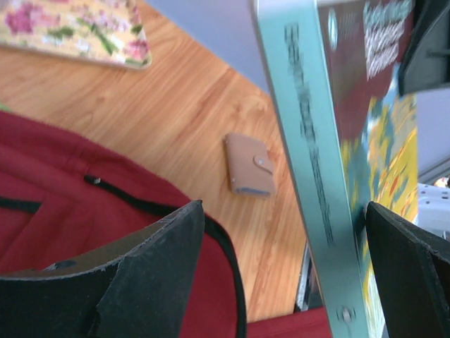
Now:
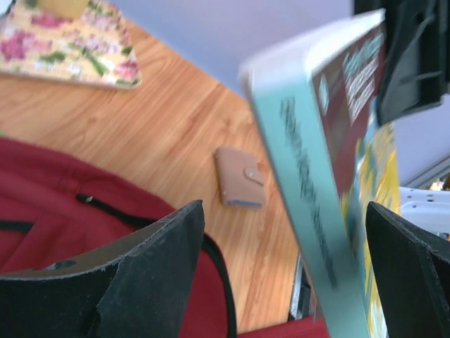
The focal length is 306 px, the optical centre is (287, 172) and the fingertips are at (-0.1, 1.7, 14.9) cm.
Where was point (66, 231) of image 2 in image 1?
[74, 212]
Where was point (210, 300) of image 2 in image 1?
[219, 288]
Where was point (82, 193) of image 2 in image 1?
[90, 175]
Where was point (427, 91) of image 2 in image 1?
out of view
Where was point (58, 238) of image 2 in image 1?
[66, 219]
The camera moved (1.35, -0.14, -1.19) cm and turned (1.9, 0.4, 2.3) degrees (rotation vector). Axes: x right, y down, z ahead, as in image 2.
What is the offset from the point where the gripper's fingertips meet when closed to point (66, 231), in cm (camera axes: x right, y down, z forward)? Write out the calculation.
Match in image 1: (74, 212)
Lens distortion: small
With the camera's turn undone = (74, 212) rotated by (-1.9, -0.4, -2.3) degrees = (72, 231)
Shift in x = 72 - 66 = 6 px, too small to triangulate
Depth by eye ~ 27.8 cm
Right of the camera ~ -20.3 cm
Down from the camera ~ 5.4 cm
From the fingertips = (right, down, depth) - fingertips = (-20.3, 5.4, 27.8) - (-0.1, 1.7, 14.9) = (-20.2, 3.7, 12.9) cm
Is that point where the fingertips would close? no
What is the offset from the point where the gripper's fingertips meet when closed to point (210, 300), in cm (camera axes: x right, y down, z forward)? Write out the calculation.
Match in image 1: (219, 288)
Lens distortion: small
With the camera's turn undone = (219, 288) rotated by (-1.9, -0.4, -2.3) degrees = (221, 303)
Shift in x = 221 - 210 = 11 px
Pixels from centre = 221 - 287 = -66 px
Depth = (focal length * move right - pixels from centre * move ahead) / shift = (306 * 1.35 - (-66) * (-1.19)) / 11 = (413.1 - 78.54) / 11 = 334.56 / 11 = 30.4 cm
Right of the camera = (x - centre x) * depth / focal length = (210 - 287) * 30.4 / 306 = -7.6 cm
Down from the camera = (y - centre y) * depth / focal length = (300 - 172) * 30.4 / 306 = 12.7 cm
From the fingertips = (right, down, depth) - fingertips = (-7.6, 12.7, 30.4) - (-0.1, 1.7, 14.9) = (-7.5, 11.0, 15.5) cm
Is that point where the fingertips would close? no
